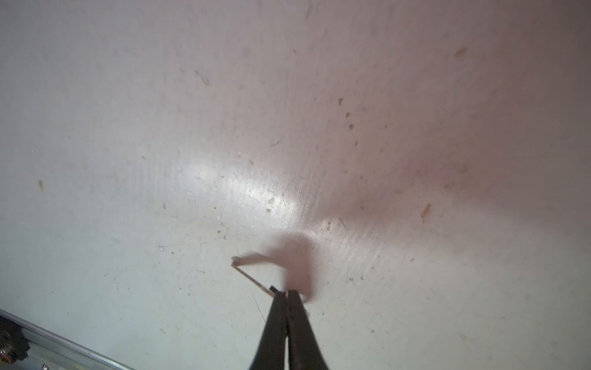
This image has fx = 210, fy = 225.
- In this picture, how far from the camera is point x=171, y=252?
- 147 mm
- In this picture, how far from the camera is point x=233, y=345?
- 179 mm
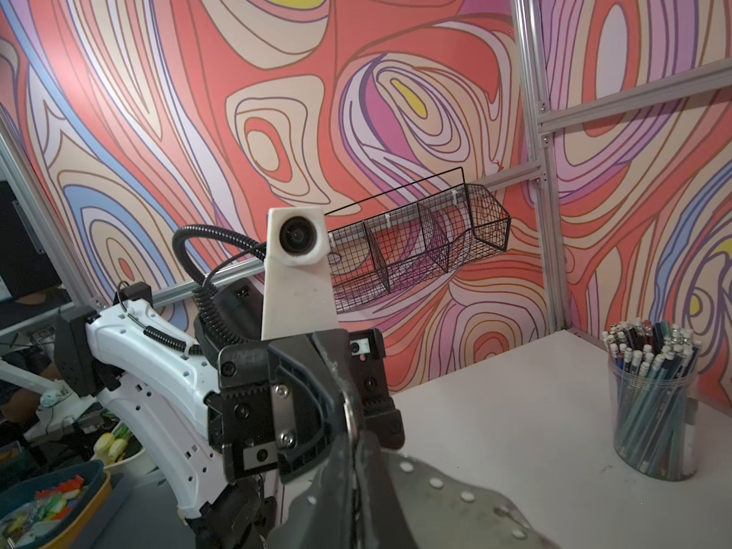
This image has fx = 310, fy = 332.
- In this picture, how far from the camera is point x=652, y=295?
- 587 mm
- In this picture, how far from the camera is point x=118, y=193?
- 596 mm
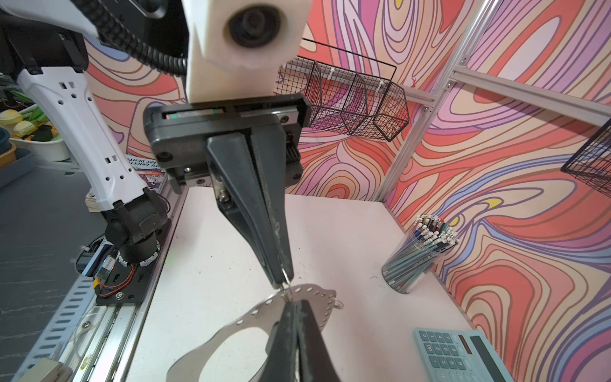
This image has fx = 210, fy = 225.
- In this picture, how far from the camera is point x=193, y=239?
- 511 mm
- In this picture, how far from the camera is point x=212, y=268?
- 469 mm
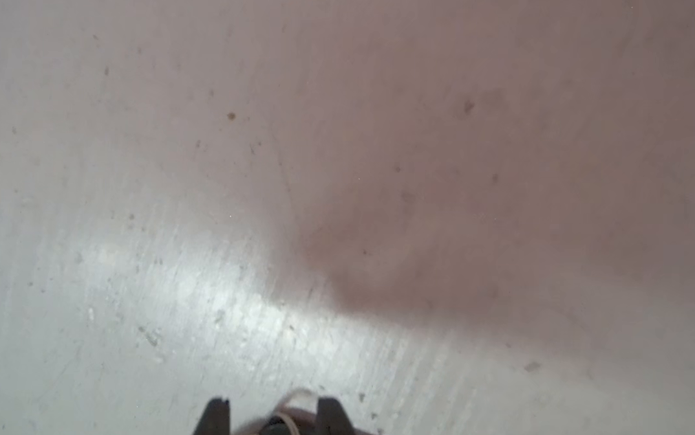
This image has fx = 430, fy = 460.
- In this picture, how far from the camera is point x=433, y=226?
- 111 mm
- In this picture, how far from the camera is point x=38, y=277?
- 118 mm
